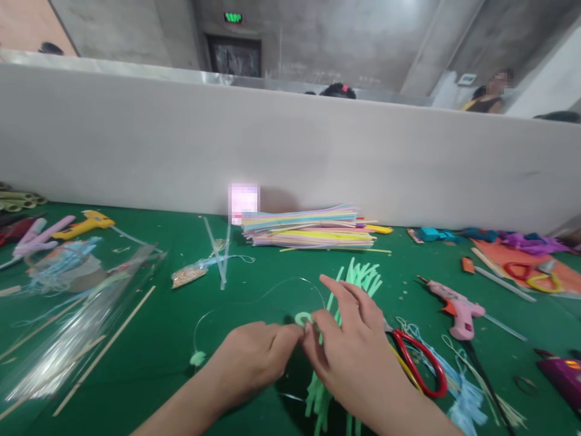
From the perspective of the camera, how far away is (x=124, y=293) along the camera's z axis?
355 millimetres

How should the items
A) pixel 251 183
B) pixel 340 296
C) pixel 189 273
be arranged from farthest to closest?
pixel 251 183 > pixel 189 273 > pixel 340 296

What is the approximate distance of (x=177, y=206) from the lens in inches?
22.59

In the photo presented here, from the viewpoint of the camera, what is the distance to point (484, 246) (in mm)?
556

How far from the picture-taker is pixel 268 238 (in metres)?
0.48

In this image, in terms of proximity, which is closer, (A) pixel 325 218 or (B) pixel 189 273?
(B) pixel 189 273

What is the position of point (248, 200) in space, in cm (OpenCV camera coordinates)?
(-11.0, -6.3, 52.1)

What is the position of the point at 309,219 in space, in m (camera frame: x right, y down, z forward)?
(0.051, 0.005, 0.501)

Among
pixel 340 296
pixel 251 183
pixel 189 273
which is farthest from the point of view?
pixel 251 183

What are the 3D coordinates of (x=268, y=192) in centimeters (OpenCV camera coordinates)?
(-5.8, -8.8, 51.5)

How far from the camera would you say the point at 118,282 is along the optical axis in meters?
0.37

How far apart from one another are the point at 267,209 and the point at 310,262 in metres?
0.23

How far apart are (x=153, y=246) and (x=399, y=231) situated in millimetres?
676

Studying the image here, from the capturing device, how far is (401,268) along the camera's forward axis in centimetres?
45.1

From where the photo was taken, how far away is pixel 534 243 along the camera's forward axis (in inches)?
21.24

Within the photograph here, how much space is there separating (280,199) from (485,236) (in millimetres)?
634

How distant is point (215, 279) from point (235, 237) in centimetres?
15.5

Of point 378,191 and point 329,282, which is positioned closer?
point 329,282

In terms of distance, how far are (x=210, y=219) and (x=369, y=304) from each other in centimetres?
50.4

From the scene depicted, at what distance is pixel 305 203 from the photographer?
20.62 inches

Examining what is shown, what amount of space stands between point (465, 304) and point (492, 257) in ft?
0.91

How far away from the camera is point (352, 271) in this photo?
0.41 m
